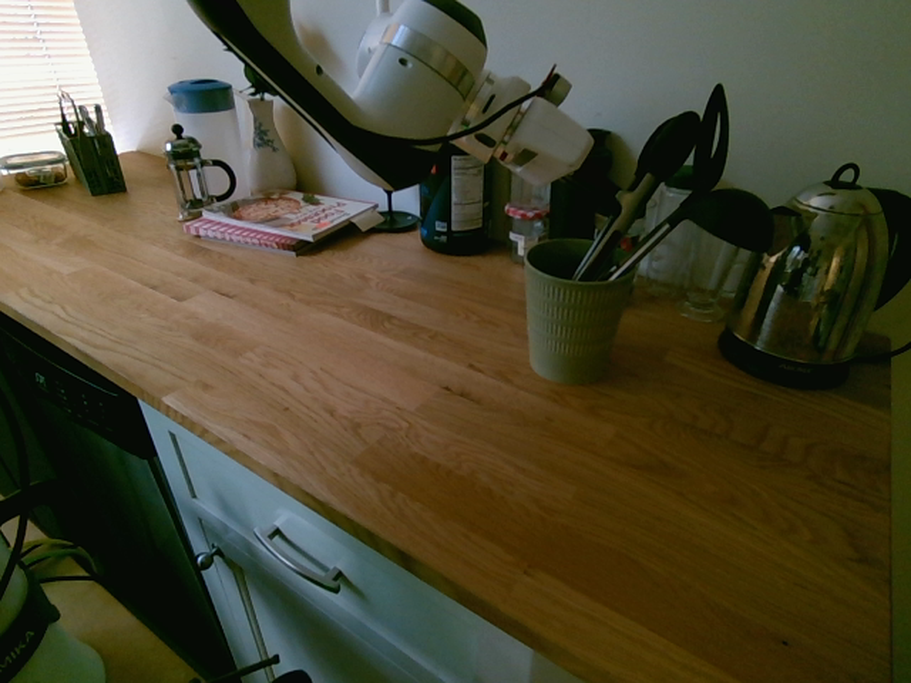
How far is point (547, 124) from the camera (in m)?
0.538
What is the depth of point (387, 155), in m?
0.502
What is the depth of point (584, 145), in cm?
54.3
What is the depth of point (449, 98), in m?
0.510
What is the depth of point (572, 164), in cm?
54.8
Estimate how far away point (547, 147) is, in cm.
54.0
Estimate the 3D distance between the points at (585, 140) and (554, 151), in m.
0.032
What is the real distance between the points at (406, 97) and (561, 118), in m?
0.152
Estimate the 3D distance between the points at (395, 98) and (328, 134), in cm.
6.7
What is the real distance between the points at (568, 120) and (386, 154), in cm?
18.0
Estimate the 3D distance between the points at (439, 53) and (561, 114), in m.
0.130
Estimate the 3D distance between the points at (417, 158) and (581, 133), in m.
0.161
